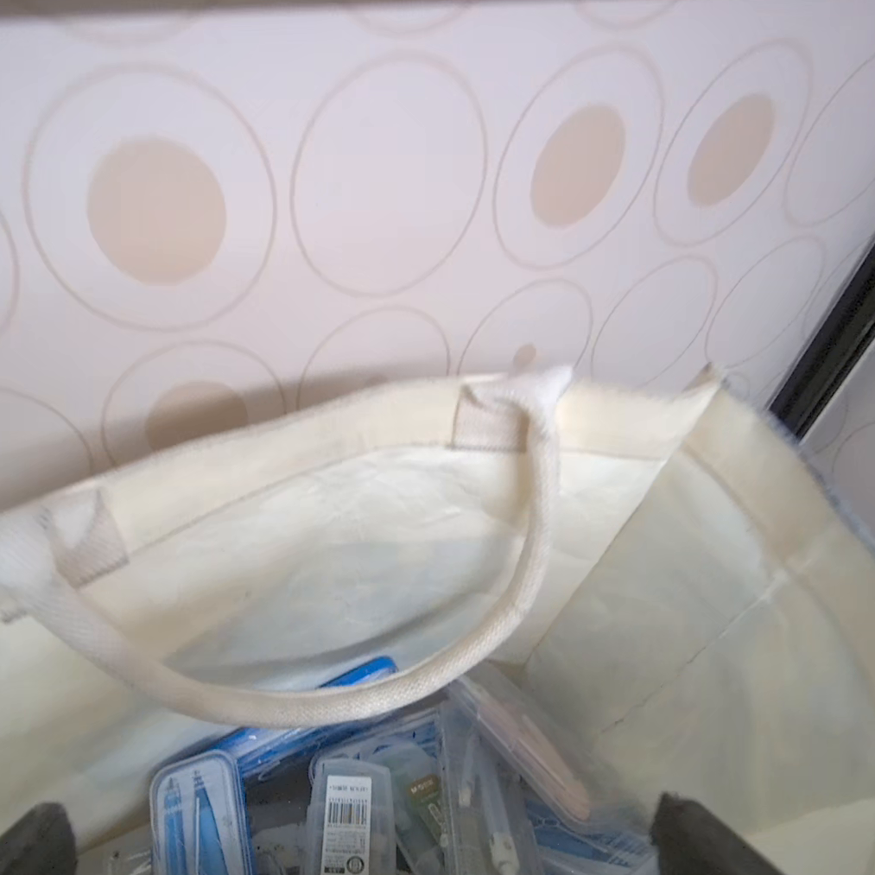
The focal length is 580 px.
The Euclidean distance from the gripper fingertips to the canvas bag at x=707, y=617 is 22.0 centimeters.
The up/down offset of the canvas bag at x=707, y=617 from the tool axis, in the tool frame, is 6.8 centimeters down.
